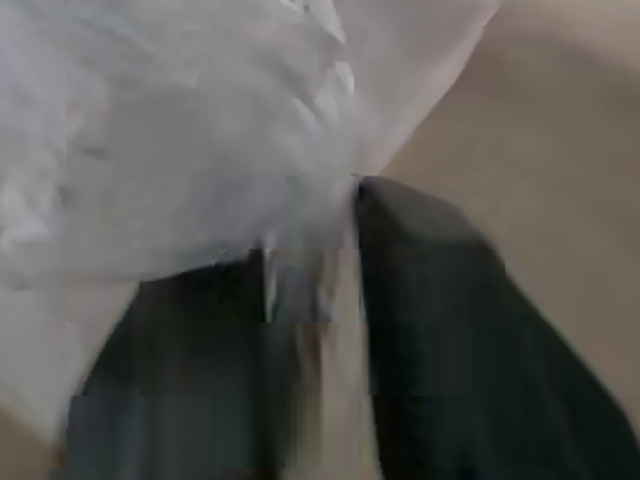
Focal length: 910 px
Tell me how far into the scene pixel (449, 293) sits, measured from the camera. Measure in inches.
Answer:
About 2.9 in.
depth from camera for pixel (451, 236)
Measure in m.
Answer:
It's about 0.079 m away.
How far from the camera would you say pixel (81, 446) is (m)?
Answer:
It's roughly 0.064 m from the lens.
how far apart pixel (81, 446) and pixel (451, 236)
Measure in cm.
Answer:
Estimated: 3.5 cm.
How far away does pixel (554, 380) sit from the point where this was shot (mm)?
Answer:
Somewhere near 70 mm.
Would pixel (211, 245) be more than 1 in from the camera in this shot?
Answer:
yes
